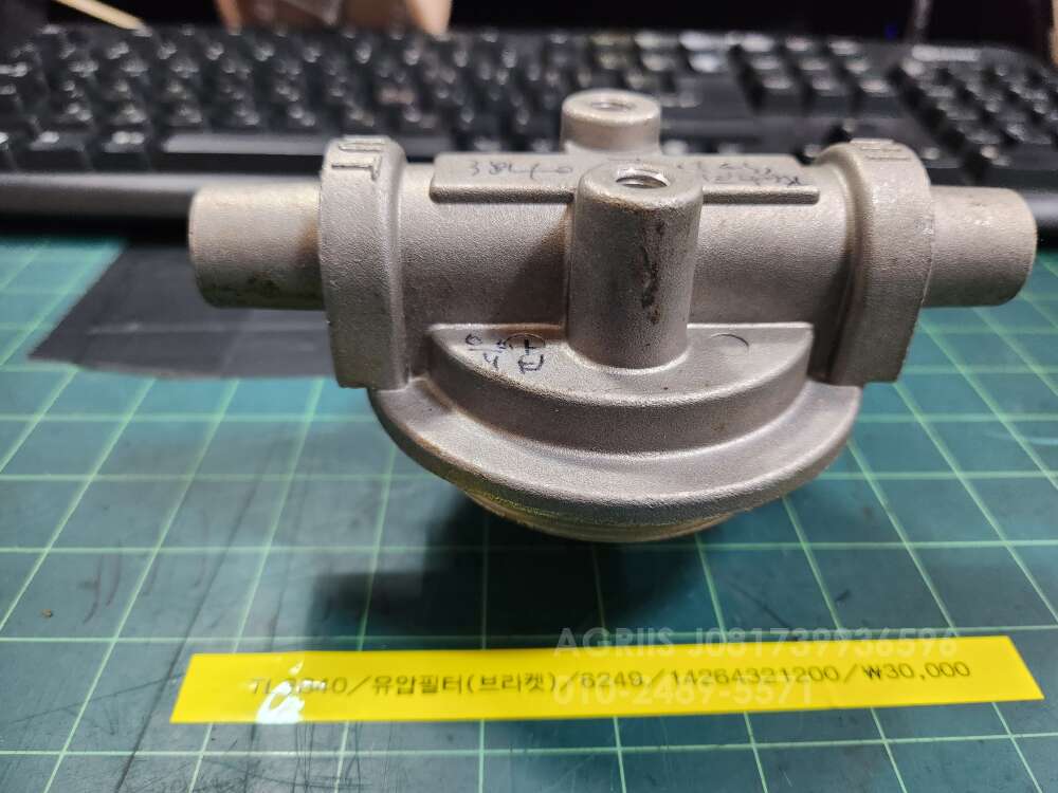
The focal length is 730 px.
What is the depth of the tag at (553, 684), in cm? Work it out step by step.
Edges: (177, 690), (1033, 673)
Physical span: about 13.8 cm
Span in the image = sqrt((1033 - 177)^2 + (690 - 673)^2) = 856 px
Depth = focal length * physical span / span in the image = 730 * 13.8 / 856 = 11.8 cm
